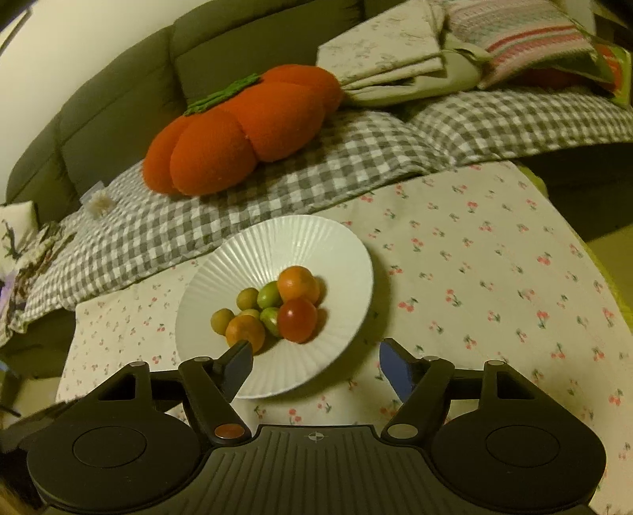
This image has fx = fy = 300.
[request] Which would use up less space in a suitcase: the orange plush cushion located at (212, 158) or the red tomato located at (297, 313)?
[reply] The red tomato
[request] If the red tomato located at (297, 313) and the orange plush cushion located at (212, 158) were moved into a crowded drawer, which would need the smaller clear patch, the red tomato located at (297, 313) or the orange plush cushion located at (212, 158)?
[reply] The red tomato
